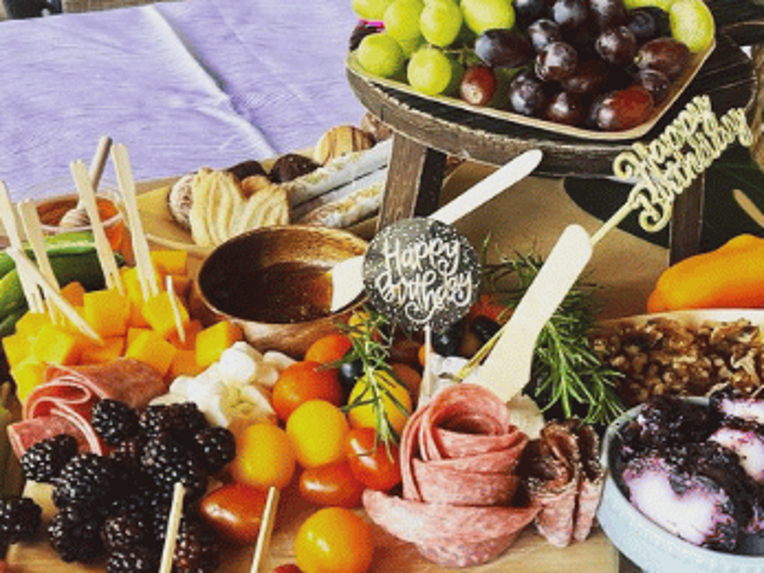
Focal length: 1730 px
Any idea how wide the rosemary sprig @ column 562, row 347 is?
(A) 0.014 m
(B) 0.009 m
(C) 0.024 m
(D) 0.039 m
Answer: D
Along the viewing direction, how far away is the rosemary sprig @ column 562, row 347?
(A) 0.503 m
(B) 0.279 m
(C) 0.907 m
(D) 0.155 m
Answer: C
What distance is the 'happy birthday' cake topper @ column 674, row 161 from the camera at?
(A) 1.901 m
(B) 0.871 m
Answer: B
